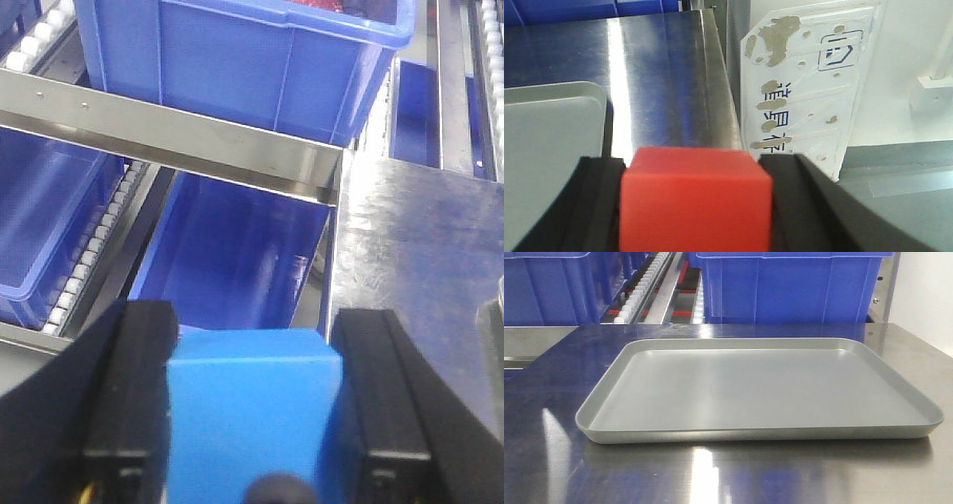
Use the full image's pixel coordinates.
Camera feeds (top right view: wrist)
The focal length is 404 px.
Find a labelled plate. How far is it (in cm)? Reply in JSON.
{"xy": [809, 78], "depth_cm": 96.5}
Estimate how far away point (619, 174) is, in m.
0.10
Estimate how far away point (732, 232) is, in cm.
8.2
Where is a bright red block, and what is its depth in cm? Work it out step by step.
Pixel: (694, 217)
Opposite edges: (620, 214), (772, 214)
Size in pixels = 772 - 620 = 152 px
Actual size ≈ 3.2 cm
Depth = focal length × actual size / size in pixels = 404 × 3.2 / 152 = 8.5 cm
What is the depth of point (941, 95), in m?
1.05
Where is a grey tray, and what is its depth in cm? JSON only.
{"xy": [511, 159], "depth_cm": 39.0}
